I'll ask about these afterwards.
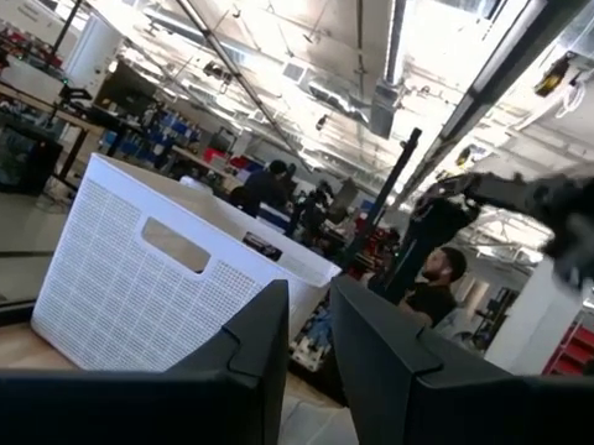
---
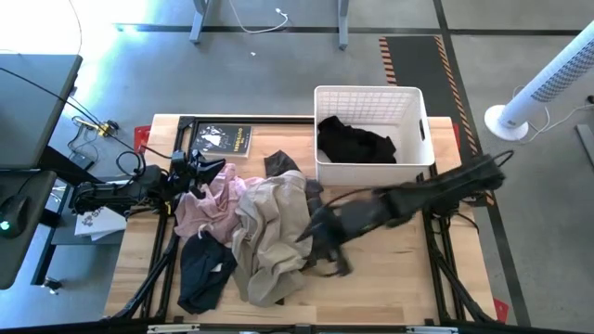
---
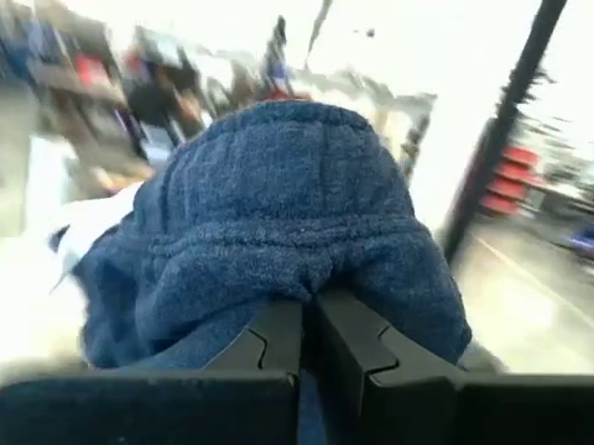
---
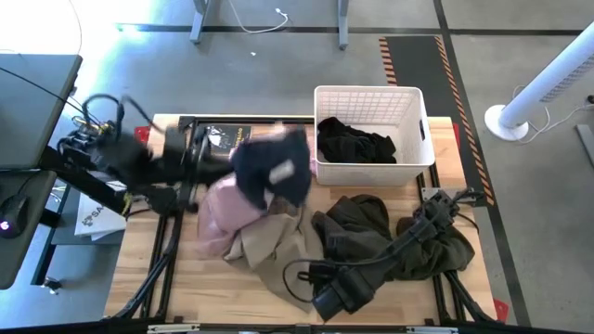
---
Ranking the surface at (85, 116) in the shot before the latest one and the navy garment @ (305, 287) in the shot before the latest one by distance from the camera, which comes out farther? surface at (85, 116) in the shot before the latest one
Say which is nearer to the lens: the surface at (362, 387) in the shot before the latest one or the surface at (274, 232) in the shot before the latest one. surface at (362, 387) in the shot before the latest one
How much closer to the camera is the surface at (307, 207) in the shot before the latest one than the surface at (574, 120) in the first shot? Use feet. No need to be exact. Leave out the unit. 11
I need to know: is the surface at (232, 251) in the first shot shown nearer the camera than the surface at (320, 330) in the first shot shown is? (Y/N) Y
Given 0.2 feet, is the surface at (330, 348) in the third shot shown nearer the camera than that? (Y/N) N
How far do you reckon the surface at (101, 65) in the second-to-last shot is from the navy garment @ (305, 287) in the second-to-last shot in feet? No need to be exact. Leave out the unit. 14
